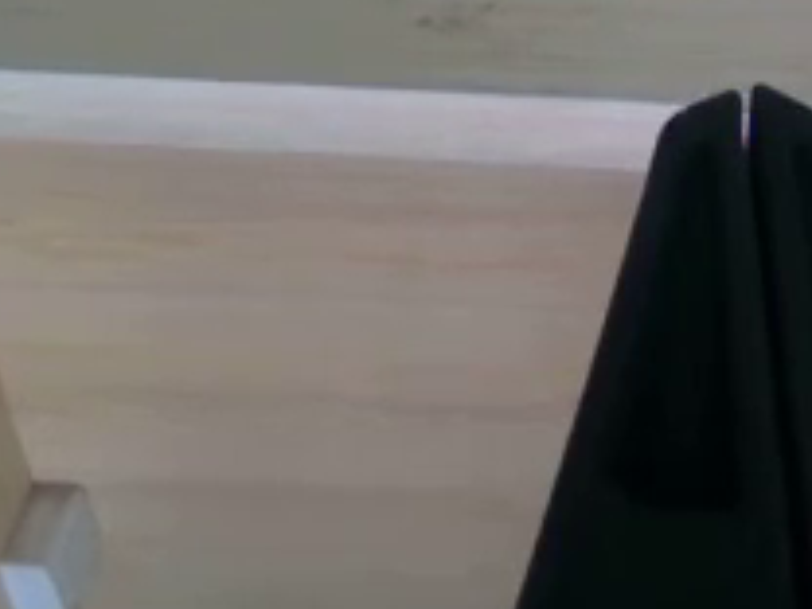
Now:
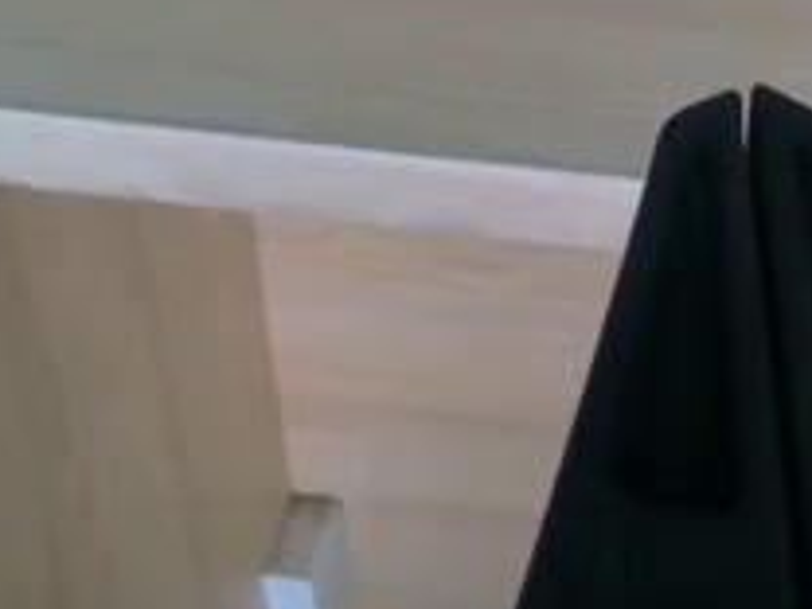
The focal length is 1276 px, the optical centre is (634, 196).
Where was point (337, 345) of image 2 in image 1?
[45, 323]
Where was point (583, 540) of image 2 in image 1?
on the gripper
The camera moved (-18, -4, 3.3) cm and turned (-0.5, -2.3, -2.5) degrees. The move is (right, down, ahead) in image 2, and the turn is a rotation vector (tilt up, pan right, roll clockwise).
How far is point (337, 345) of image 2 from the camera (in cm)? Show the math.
Match in image 1: (45, 323)
Lens distortion: small
Without the rotation = (45, 323) rotated by (0.5, 2.3, 2.5) degrees = (102, 285)
Parallax in x = 102 - 337 = -235 px
Pixels from centre = 102 - 634 = -532 px
Depth = (focal length * move right - pixels from centre * move ahead) / parallax = (1276 * (-18) - (-532) * 3.3) / (-235) = (-22968 - (-1755.6)) / (-235) = -21212.4 / (-235) = 90.3 cm
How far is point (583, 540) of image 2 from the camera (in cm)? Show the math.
Match in image 1: it moves with the camera, so can't triangulate
Estimated depth ~ 7.2 cm
